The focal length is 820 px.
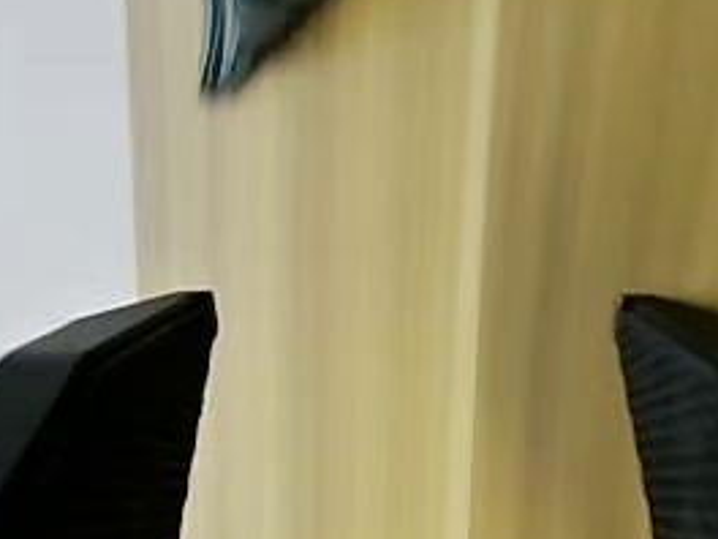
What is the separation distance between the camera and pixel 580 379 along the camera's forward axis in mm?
119

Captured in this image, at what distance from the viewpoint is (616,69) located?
10.7 cm

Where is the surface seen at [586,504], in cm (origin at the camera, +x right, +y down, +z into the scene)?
(3.3, 3.4, 12.0)

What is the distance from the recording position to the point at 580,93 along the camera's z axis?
11.4cm

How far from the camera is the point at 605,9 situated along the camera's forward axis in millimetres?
107

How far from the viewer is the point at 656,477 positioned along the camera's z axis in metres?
0.087

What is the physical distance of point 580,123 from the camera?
11.4 centimetres

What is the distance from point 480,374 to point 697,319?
2.42 inches

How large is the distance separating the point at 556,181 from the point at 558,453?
41mm

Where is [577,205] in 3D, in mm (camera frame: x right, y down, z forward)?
(32, -9, 117)

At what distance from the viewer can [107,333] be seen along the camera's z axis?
0.263 ft

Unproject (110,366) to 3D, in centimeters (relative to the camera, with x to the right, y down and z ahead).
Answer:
(-2.2, 0.9, 7.5)

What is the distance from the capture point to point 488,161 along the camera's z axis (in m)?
0.140

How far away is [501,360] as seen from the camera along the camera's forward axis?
0.458ft
